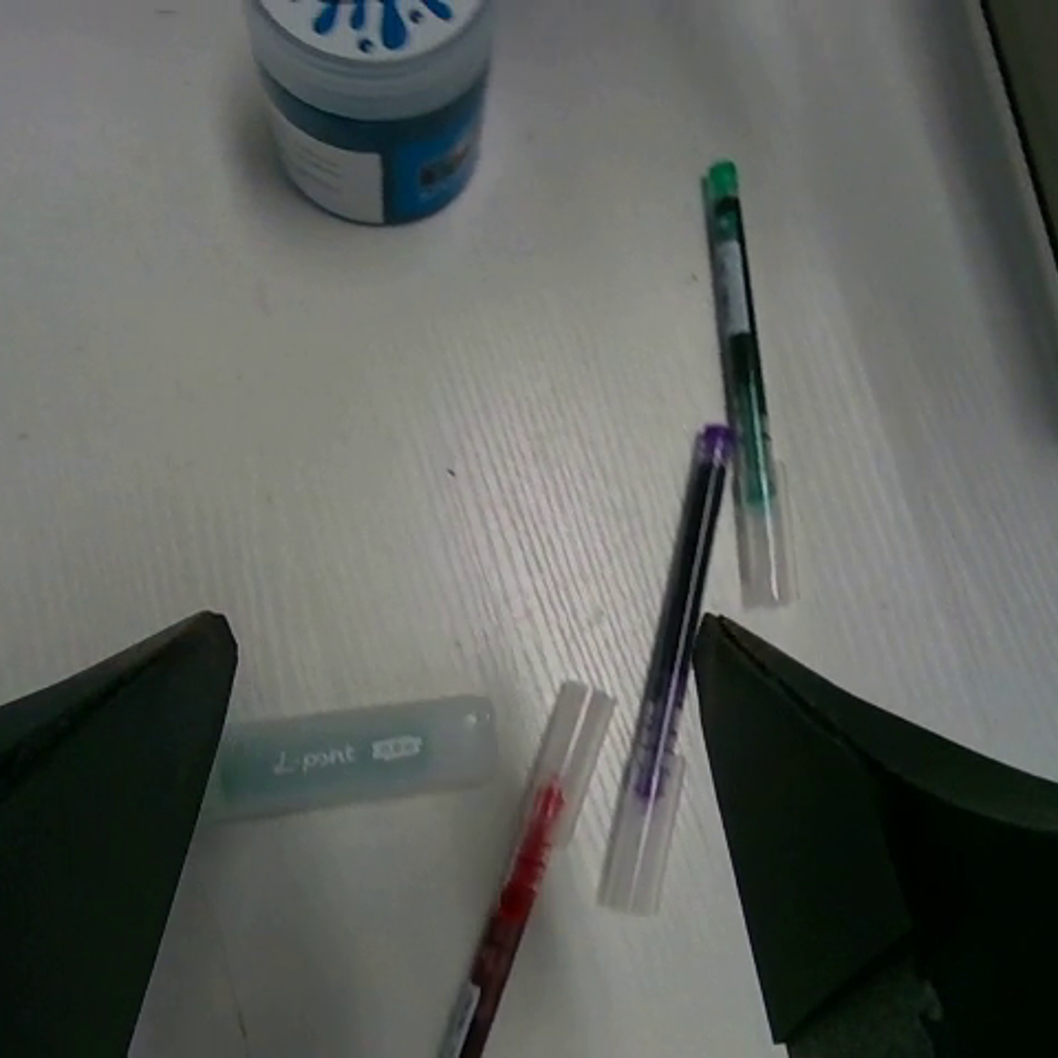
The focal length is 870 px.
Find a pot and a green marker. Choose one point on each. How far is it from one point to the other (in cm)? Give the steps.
Pot: pixel (371, 111), depth ~ 21.3 cm
Green marker: pixel (741, 353), depth ~ 26.3 cm
Offset across the image ~ 11.7 cm
Depth offset = 26.3 - 21.3 = 5.0 cm
Total distance = sqrt(offset across the image**2 + depth offset**2) = sqrt(11.7**2 + 5.0**2) = 12.7 cm
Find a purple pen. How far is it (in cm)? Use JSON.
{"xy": [671, 662], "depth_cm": 24.7}
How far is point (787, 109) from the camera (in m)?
0.288
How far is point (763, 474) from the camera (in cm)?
26.0
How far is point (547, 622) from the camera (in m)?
0.250
